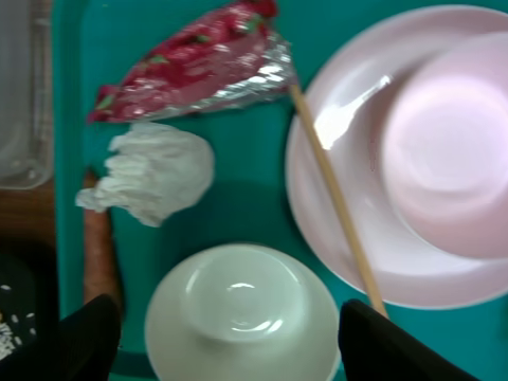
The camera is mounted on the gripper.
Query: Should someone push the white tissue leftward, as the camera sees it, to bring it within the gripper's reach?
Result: no
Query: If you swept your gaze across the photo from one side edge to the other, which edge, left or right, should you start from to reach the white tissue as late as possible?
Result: right
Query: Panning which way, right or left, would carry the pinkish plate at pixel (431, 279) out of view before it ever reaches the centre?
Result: left
